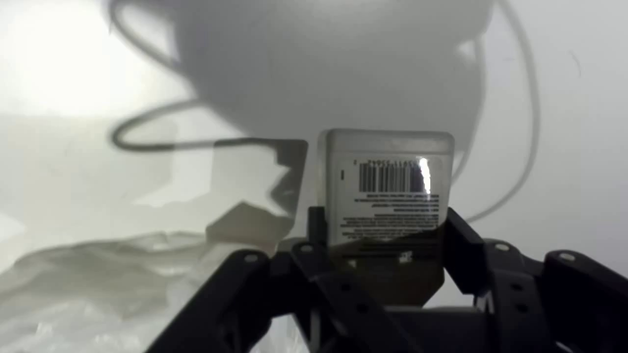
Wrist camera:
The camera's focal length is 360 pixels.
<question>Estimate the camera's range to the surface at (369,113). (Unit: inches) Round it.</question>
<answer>11 in.</answer>
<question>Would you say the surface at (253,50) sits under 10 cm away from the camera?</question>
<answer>No.</answer>
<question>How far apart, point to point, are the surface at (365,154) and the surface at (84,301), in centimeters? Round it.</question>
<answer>21 cm.</answer>
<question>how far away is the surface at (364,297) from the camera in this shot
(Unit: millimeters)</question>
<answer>92 mm.</answer>
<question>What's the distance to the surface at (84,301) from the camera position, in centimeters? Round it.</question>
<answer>23 cm.</answer>
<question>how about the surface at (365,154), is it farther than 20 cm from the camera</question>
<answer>No.</answer>
